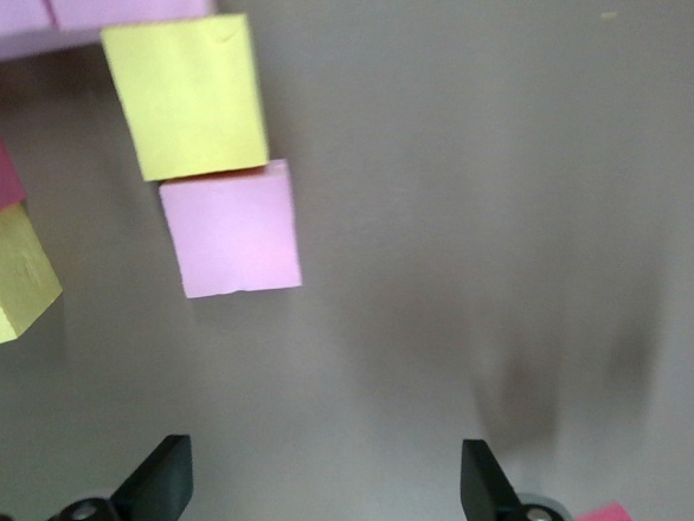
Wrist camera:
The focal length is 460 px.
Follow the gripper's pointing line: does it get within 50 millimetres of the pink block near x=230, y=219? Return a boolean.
false
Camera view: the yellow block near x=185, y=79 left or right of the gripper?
left
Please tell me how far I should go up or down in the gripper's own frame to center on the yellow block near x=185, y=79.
150 millimetres up
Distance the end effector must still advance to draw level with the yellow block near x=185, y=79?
~47 millimetres
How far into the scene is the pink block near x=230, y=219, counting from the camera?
~230 millimetres
